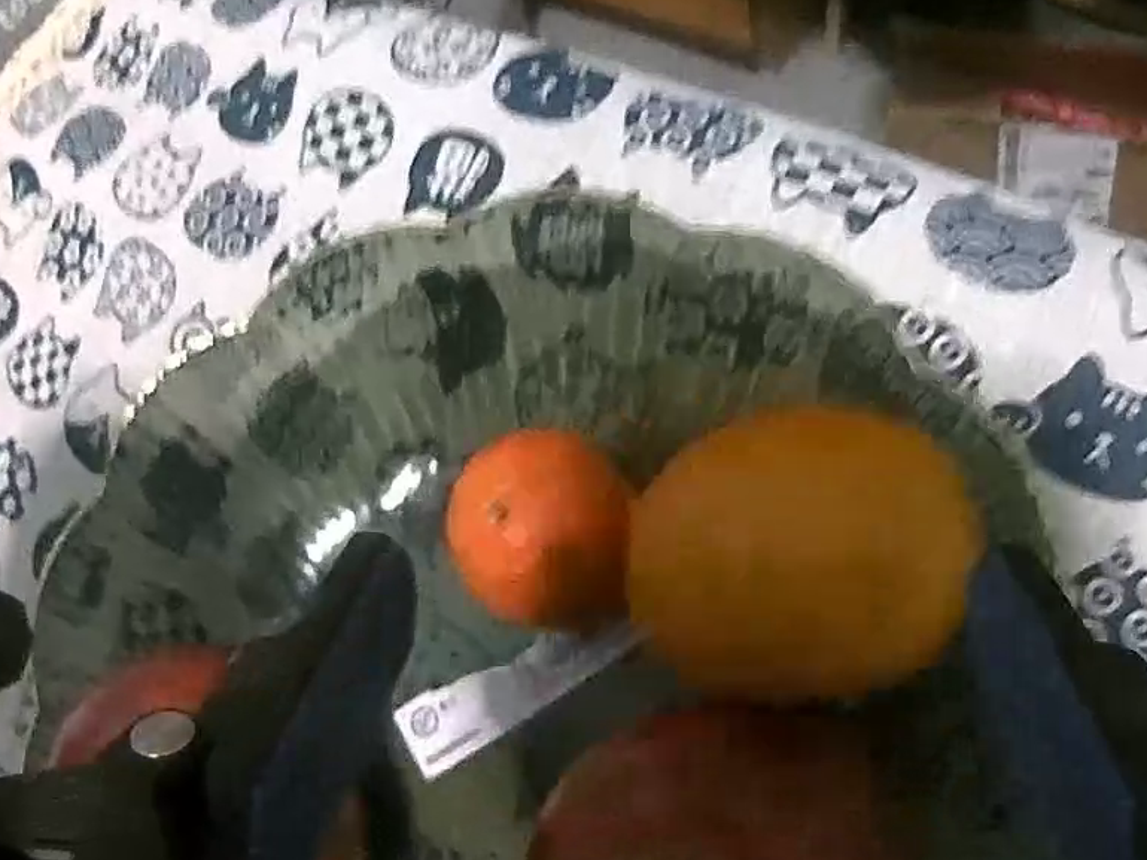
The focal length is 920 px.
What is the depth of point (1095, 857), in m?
0.070
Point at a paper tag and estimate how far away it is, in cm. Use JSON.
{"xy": [504, 690], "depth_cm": 21.1}
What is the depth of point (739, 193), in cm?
25.4
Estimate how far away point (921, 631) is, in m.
0.147
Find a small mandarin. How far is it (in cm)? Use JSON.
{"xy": [541, 526], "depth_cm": 19.1}
